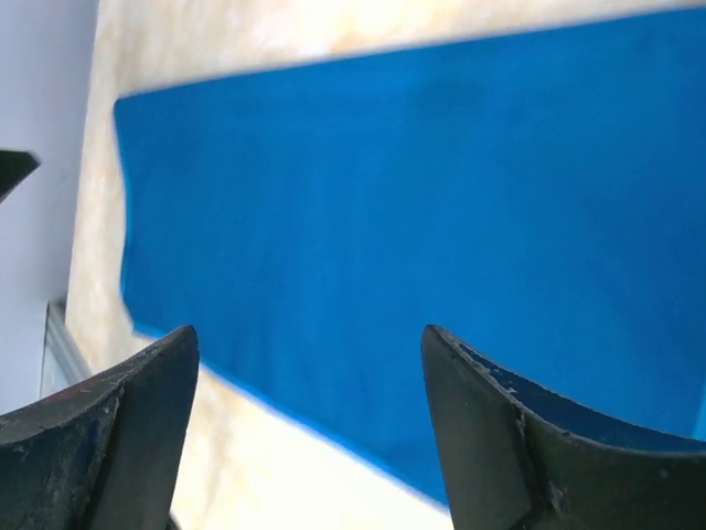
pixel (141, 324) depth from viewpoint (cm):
49
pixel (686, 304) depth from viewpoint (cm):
18
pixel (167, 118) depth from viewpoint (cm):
42
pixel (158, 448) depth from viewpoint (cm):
11
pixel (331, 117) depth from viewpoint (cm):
29
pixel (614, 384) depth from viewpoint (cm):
20
